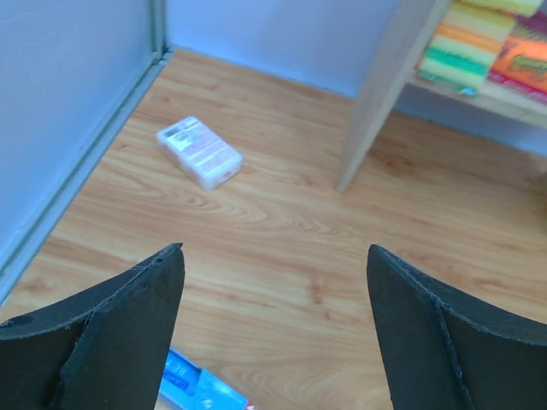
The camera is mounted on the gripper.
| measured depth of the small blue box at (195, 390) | 334 millimetres |
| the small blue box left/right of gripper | Left |
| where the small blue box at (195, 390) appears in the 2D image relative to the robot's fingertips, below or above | Below |
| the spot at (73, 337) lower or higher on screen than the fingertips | Lower |
